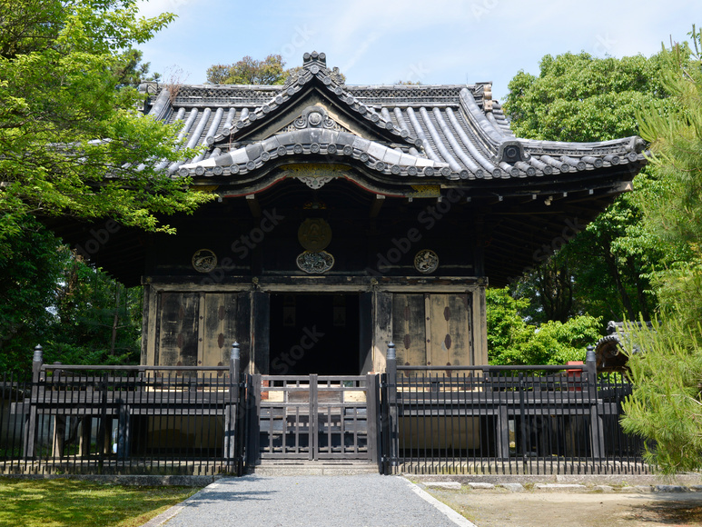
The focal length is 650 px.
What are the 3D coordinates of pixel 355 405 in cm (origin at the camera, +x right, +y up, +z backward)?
(7, -230, -1065)

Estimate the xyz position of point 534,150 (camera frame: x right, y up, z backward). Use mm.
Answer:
(3404, 2108, -12390)

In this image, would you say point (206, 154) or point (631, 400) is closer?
point (631, 400)

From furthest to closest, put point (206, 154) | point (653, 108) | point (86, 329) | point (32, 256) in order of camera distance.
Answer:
1. point (86, 329)
2. point (32, 256)
3. point (206, 154)
4. point (653, 108)

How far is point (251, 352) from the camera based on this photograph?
12.1m

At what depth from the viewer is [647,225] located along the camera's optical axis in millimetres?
7207

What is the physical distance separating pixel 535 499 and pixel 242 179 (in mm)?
6452

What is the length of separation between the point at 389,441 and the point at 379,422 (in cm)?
51

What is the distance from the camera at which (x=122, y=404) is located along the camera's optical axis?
9938 millimetres

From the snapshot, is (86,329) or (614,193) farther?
(86,329)

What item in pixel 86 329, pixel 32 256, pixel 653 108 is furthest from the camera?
pixel 86 329

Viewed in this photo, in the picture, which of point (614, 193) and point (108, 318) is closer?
point (614, 193)

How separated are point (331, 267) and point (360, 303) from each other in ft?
2.87

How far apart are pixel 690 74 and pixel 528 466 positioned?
6098 mm

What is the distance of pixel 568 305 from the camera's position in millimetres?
32483

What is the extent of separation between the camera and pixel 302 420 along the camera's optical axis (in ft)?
36.4

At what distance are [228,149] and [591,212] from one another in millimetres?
6995

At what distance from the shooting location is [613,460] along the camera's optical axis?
10.1 metres

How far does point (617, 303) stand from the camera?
28178mm

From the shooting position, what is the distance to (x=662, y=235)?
689 cm

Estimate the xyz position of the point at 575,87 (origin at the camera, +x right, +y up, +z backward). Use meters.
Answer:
(9.42, 7.41, -28.09)

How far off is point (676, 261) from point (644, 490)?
13311 mm

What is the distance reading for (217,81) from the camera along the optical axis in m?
34.6
